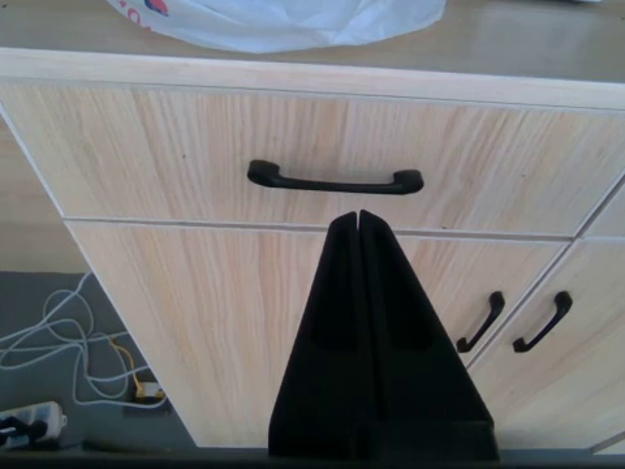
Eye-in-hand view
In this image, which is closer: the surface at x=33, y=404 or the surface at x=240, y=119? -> The surface at x=240, y=119.
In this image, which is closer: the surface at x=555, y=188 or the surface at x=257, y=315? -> The surface at x=555, y=188.
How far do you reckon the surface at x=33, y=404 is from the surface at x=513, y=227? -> 111.7 centimeters.
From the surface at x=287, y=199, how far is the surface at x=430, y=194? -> 9.9 centimeters.
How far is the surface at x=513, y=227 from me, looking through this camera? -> 32.2 centimeters.
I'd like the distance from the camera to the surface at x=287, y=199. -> 30.4 centimeters.
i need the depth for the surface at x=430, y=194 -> 29.6 centimeters.
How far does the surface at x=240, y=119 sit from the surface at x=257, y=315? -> 23.6 centimeters.
